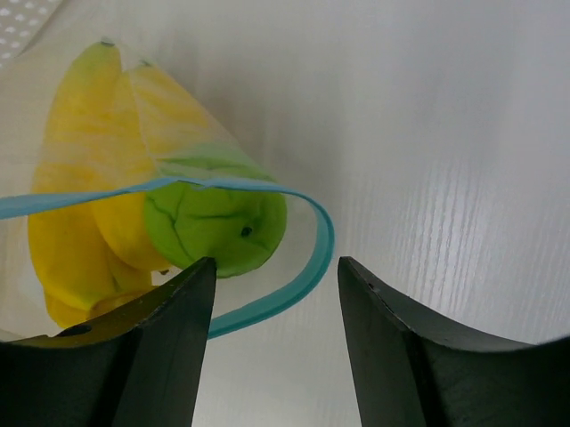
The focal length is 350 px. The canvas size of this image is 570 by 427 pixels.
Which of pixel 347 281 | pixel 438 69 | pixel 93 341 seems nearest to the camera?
pixel 93 341

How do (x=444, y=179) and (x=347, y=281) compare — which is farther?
(x=444, y=179)

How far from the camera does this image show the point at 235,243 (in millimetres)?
155

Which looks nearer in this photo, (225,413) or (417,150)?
(417,150)

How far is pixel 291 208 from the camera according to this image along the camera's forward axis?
0.24 metres

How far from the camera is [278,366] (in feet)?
0.84

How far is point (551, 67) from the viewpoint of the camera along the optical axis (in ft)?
0.65

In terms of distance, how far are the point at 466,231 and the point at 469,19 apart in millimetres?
128

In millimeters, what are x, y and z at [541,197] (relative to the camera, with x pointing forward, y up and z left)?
(209, 11, -155)

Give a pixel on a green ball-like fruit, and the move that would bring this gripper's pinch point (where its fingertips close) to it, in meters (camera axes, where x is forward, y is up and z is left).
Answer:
[214, 227], offset (0.001, 0.016, 0.027)

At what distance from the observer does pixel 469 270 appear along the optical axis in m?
0.22

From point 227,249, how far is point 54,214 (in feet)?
0.30

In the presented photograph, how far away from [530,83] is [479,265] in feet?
0.37

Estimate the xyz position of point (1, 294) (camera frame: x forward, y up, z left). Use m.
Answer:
(0.299, -0.068, 0.246)

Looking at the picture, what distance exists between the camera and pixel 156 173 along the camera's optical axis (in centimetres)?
14.6

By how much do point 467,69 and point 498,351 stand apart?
0.699 feet

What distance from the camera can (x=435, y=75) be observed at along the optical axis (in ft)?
0.69

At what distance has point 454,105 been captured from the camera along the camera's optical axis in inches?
8.32
